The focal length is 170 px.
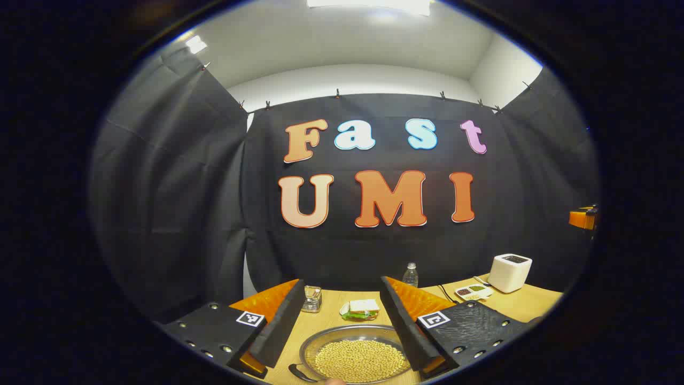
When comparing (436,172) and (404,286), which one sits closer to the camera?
(404,286)

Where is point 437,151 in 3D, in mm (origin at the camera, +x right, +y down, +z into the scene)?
(508, -283, 796)

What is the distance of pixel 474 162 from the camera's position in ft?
2.373

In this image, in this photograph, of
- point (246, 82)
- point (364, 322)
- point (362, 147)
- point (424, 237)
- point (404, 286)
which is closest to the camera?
point (404, 286)

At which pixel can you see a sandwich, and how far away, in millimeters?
[363, 309], 470 millimeters

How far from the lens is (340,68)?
1039mm

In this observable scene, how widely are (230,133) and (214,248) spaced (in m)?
0.767

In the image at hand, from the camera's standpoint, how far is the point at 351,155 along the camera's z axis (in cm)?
88.9

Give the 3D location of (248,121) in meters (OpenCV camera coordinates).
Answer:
(-0.701, -0.629, 0.990)

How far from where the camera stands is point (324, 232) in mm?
852

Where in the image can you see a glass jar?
(311, 298)

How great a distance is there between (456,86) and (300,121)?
133.0 centimetres

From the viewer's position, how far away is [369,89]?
3.328 ft

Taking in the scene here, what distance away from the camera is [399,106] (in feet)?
2.989

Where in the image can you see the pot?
[355, 353]

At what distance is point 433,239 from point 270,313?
2.681 feet

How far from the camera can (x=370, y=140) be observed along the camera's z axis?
87.3 cm

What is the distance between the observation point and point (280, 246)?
88.7 centimetres

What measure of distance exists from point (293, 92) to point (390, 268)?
57.94 inches

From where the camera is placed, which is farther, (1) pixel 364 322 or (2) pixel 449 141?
(2) pixel 449 141

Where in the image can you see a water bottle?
[410, 275]
